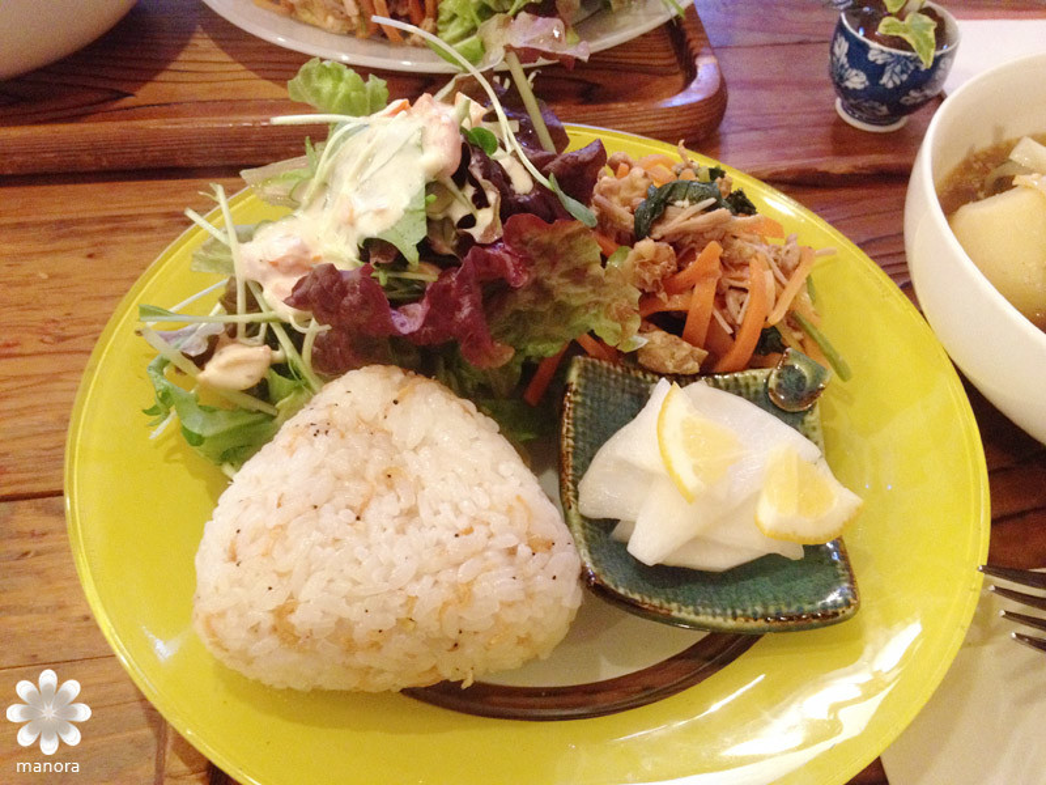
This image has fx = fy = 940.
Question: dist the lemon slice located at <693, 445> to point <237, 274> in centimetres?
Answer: The distance of the lemon slice located at <693, 445> from point <237, 274> is about 13.6 cm.

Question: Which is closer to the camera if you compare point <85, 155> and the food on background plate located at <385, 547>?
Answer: In the comparison between point <85, 155> and the food on background plate located at <385, 547>, the closer to the camera is the food on background plate located at <385, 547>.

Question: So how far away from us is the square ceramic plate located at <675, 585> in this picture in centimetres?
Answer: The range from the camera to the square ceramic plate located at <675, 585> is 23.9 cm.

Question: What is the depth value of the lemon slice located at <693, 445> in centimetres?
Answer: The lemon slice located at <693, 445> lies at roughly 23.2 cm from the camera.

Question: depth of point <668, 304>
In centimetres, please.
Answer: Point <668, 304> sits 28.1 cm from the camera.

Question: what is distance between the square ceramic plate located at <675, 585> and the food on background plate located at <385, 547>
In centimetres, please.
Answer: From the square ceramic plate located at <675, 585> to the food on background plate located at <385, 547> it is 7.5 cm.

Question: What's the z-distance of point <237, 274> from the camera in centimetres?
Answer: Measured from the camera, point <237, 274> is 26.6 cm away.

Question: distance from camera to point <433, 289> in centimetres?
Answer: In camera coordinates, point <433, 289> has a depth of 24.8 cm.

